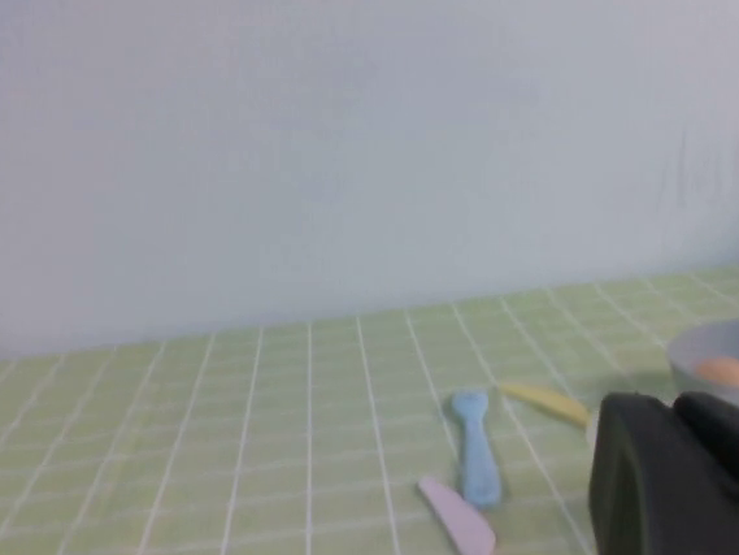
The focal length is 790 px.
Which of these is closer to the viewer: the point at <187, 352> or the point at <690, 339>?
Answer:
The point at <690, 339>.
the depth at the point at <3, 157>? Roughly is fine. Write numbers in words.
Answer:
Seven hundred six millimetres.
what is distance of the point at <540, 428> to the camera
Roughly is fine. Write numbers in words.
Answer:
Five hundred thirty-three millimetres.
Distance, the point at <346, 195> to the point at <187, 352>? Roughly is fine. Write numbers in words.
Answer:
Two hundred twelve millimetres.
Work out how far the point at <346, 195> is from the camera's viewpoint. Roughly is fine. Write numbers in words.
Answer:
Seven hundred forty-eight millimetres.
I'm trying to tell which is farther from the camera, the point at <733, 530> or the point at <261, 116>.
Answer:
The point at <261, 116>.
